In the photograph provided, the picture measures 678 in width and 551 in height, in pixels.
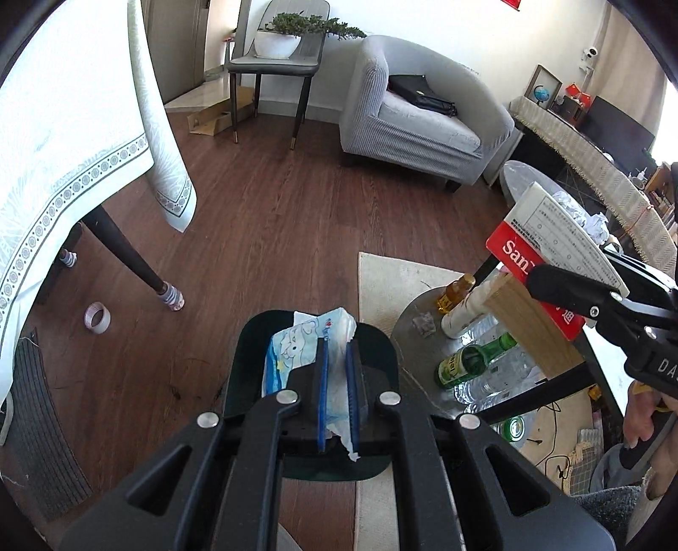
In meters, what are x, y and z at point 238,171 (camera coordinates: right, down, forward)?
(-0.412, -0.459, 0.968)

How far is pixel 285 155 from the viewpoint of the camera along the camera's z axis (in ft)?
3.610

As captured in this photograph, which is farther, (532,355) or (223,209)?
(223,209)

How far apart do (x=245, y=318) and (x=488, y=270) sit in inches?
23.52

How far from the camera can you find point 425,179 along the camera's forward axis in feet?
4.095

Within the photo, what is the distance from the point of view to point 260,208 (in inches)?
33.93

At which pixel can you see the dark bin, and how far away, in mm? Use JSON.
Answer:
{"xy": [383, 339], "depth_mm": 365}

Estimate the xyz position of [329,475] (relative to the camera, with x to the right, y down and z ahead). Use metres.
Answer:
(-0.009, 0.228, 0.242)

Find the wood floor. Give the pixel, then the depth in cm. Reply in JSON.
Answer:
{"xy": [263, 211], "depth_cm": 85.6}

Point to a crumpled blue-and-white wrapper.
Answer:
[296,352]

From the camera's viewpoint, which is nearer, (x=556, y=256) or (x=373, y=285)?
(x=556, y=256)

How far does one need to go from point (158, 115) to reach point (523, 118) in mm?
1823

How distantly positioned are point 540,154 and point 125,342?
2164 millimetres

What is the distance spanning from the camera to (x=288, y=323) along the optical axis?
0.373m

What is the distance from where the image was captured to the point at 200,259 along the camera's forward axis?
0.697 m

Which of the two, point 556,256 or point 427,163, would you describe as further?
point 427,163

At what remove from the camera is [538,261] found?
9.7 centimetres

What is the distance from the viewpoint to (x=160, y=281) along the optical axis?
1.659ft

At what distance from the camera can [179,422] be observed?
0.443m

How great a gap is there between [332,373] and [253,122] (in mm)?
1585
